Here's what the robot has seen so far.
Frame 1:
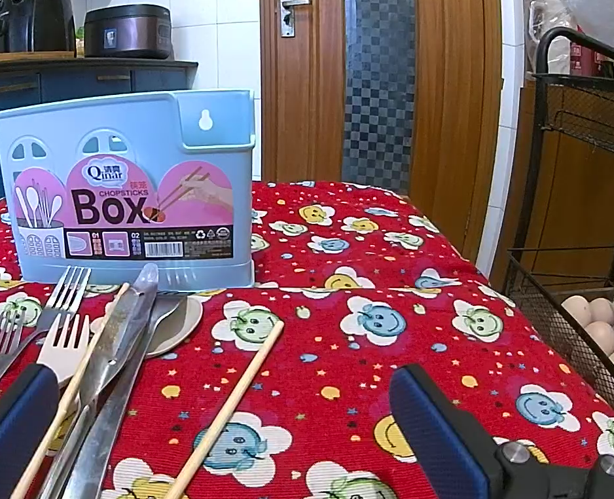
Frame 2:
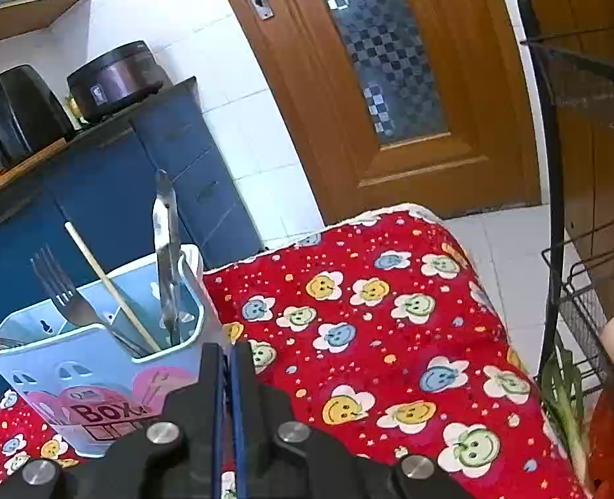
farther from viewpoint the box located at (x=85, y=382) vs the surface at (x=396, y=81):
The surface at (x=396, y=81).
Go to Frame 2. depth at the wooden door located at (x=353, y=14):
1132 millimeters.
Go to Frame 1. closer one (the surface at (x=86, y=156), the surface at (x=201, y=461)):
The surface at (x=201, y=461).
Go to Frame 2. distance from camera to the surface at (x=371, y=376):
298 millimeters.
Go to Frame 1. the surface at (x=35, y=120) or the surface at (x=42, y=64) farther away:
The surface at (x=42, y=64).
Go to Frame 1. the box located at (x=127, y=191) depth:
239 millimeters.
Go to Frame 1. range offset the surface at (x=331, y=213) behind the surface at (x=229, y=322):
214 millimeters.
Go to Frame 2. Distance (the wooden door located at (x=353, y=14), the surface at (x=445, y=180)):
647 millimeters.
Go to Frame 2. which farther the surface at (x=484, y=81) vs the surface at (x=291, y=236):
The surface at (x=291, y=236).
